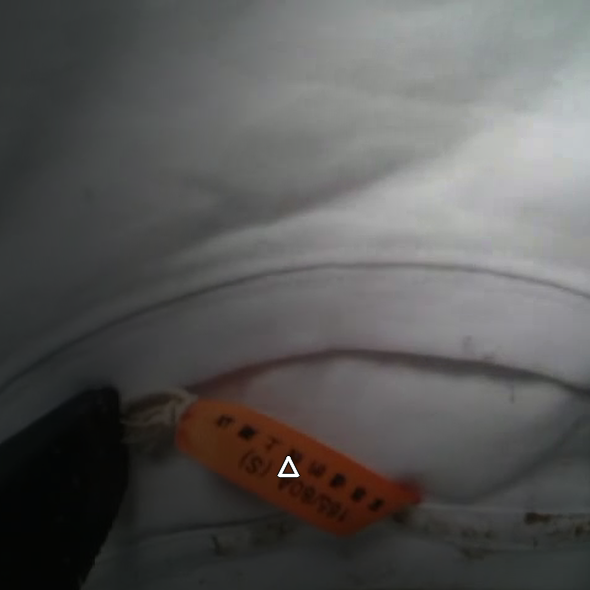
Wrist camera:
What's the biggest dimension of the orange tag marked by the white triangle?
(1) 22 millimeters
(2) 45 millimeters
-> 2
